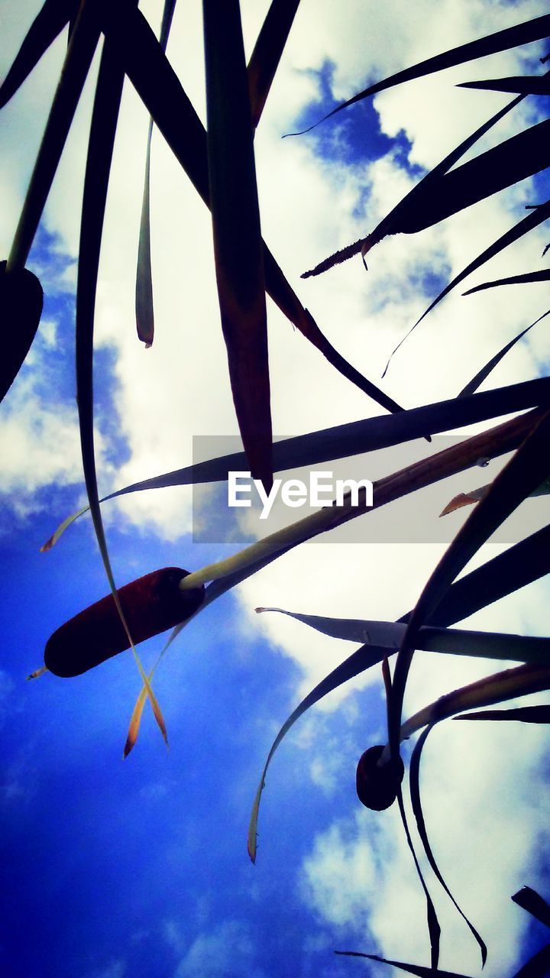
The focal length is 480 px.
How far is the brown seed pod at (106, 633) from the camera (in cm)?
42.4
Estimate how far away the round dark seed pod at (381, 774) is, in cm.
44.2
